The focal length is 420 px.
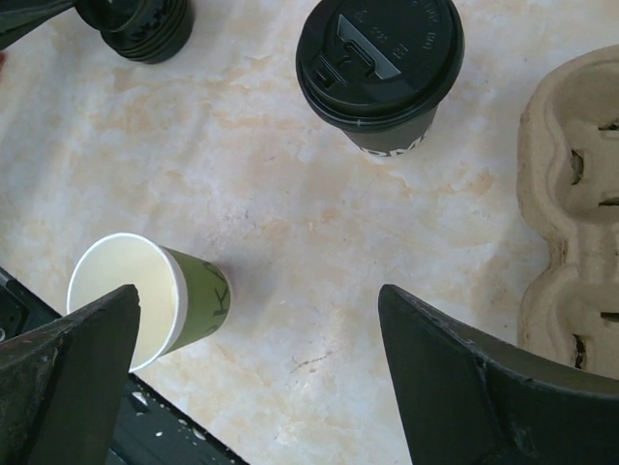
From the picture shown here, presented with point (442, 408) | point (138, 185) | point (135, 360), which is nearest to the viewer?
point (442, 408)

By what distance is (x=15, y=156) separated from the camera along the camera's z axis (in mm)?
443

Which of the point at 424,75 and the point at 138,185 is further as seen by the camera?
the point at 138,185

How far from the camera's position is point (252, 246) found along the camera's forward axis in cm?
35.6

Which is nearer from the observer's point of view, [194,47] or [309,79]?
[309,79]

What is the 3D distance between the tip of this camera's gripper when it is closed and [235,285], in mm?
214

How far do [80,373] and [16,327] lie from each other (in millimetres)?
396

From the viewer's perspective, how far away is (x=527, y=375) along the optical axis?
0.252ft

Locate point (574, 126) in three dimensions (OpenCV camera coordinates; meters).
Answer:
(0.158, -0.063, 0.265)

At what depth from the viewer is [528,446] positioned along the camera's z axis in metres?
0.068

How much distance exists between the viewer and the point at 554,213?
0.751ft

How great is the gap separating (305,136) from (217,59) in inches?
4.75

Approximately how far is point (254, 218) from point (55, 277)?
0.749ft

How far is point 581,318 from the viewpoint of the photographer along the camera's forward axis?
0.829 feet

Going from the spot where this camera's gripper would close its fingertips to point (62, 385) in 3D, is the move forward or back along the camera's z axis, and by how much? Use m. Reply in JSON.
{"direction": "back", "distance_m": 0.062}

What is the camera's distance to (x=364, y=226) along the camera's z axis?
0.334 metres

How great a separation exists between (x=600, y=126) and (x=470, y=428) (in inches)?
9.87

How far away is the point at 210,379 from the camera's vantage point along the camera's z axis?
35.1 cm

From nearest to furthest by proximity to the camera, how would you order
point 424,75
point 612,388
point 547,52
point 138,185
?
point 612,388
point 424,75
point 547,52
point 138,185

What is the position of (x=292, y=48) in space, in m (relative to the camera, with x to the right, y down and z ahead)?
(-0.016, -0.162, 0.370)

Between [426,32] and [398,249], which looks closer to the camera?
[426,32]

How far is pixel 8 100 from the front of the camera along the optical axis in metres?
0.457

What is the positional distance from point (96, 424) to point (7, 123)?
49.1 centimetres

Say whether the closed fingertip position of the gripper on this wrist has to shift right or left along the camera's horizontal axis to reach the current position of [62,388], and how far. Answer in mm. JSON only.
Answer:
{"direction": "left", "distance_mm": 36}

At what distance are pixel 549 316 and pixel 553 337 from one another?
11 mm

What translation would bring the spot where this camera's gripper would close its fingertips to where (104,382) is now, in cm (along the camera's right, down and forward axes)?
(-3.8, 2.0, -3.8)

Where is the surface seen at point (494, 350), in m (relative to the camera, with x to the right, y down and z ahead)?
(0.039, 0.025, 0.093)
